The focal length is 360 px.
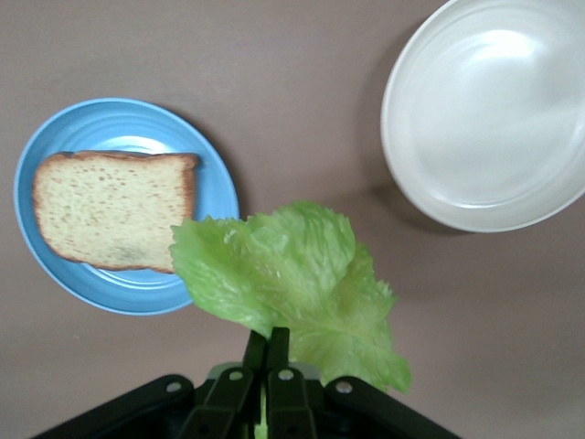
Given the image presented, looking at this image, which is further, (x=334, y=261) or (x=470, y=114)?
(x=470, y=114)

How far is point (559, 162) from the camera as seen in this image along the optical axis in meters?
0.310

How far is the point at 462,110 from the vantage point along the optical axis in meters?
0.304

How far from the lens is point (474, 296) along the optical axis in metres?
0.357

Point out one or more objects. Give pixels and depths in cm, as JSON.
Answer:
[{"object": "leaf", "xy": [292, 279], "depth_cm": 15.1}]

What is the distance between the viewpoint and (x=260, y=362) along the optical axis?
130 millimetres

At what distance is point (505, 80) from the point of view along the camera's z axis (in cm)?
29.7

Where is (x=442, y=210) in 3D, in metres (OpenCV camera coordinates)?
(0.132, -0.009, 0.314)

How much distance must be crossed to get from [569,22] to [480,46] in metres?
0.065

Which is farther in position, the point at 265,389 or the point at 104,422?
the point at 265,389

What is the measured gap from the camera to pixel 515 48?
0.289 metres

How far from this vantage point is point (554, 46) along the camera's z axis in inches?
11.27

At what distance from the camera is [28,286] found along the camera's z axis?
0.365 meters

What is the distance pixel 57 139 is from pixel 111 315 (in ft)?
0.600

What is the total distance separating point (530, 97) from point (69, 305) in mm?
486

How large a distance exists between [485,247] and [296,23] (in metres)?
0.271

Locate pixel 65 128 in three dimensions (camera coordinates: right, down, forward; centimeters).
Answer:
(-20.1, -8.1, 30.7)

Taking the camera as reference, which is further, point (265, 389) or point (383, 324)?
point (383, 324)
